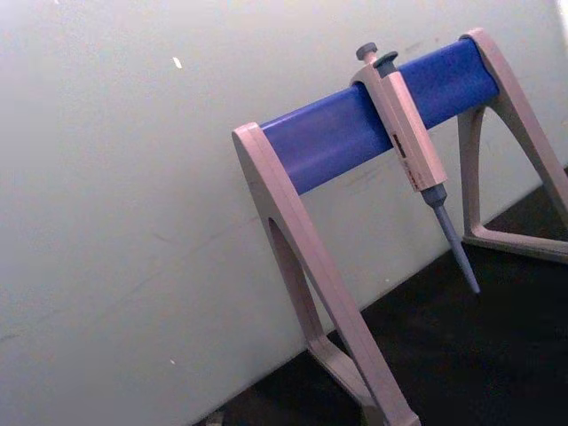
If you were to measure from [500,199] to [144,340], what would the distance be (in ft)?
1.647

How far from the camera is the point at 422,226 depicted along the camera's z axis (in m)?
0.471

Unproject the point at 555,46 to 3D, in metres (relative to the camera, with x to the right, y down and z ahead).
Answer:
(0.384, -0.230, 0.494)

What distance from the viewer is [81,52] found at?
1.035ft

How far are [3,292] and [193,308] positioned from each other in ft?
0.592

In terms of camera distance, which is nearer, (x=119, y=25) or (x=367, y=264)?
(x=119, y=25)

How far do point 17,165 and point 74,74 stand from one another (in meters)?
0.099

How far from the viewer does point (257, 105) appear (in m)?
0.378

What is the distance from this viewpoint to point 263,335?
1.407 feet

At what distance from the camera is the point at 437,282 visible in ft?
1.300

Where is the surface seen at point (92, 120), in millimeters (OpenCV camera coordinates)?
(-183, -83, 329)

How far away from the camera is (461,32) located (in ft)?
1.439

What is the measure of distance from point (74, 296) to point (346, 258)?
0.998 ft

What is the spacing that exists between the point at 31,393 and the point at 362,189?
0.422 meters

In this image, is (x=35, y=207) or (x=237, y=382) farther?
(x=237, y=382)

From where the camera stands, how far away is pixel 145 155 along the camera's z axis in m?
0.351

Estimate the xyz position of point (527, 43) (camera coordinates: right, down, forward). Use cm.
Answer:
(33.3, -22.7, 47.7)

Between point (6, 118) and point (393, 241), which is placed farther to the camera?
point (393, 241)

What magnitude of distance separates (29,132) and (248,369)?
34.6cm

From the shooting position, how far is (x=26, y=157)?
0.316 metres

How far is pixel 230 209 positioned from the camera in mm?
389
